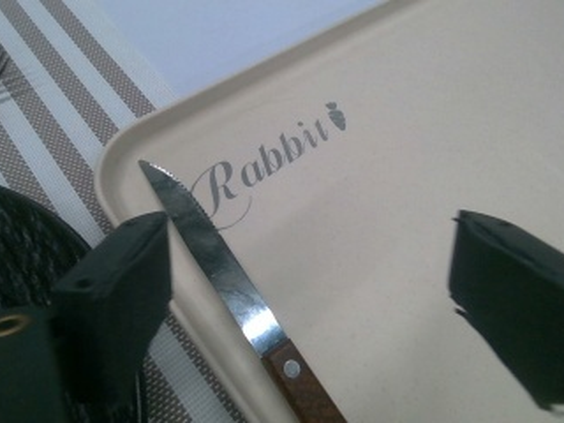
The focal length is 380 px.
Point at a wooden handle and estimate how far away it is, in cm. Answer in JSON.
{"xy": [296, 381], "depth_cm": 13.5}
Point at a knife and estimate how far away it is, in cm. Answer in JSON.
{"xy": [312, 404], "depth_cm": 13.3}
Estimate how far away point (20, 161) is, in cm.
18.3
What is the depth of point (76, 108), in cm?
20.2
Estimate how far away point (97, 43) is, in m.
0.23
